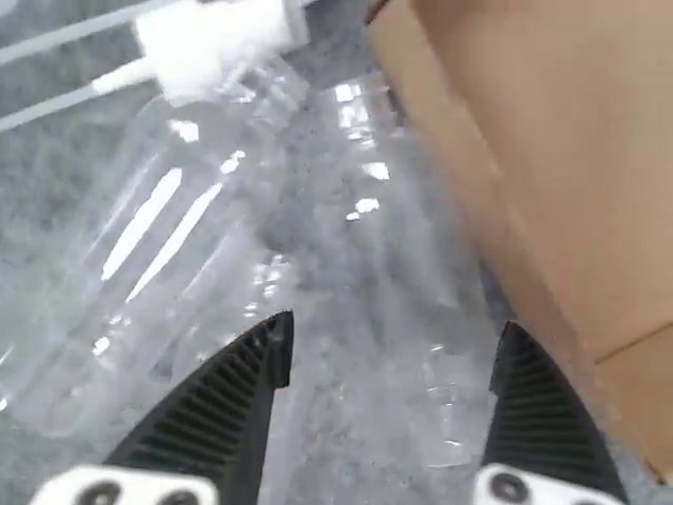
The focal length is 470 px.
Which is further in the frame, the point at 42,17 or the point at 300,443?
the point at 300,443

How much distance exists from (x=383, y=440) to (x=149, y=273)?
0.101m

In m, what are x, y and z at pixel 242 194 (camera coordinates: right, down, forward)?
(-0.034, -0.019, 0.153)

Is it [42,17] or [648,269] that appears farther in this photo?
[648,269]

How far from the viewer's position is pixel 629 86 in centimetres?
16.1

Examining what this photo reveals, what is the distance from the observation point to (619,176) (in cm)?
16.7

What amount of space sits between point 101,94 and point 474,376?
0.154 meters

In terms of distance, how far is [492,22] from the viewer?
15.0 cm

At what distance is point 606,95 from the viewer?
16.0 centimetres

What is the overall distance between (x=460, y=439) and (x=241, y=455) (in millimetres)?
112

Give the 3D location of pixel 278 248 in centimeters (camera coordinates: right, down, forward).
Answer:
(-2.3, -0.2, 15.8)

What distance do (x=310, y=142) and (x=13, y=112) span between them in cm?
8.9

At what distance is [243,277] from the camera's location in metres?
0.158

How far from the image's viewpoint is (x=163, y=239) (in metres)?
0.153

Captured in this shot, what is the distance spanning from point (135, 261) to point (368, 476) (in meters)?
0.113

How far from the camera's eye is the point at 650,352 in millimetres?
170

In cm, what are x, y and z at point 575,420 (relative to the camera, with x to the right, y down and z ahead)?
(4.4, 3.2, 9.2)

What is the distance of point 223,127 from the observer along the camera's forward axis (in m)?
0.147

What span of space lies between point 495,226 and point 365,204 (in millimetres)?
44

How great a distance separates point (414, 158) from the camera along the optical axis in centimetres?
15.6
